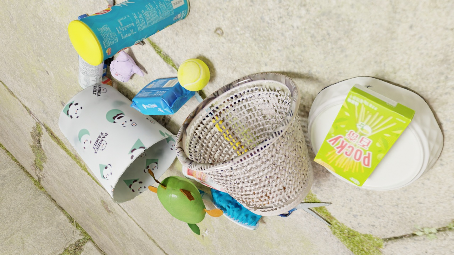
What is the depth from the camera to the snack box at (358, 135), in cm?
48.3
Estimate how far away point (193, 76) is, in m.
0.62
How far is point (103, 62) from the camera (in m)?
0.84
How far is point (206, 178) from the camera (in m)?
0.78
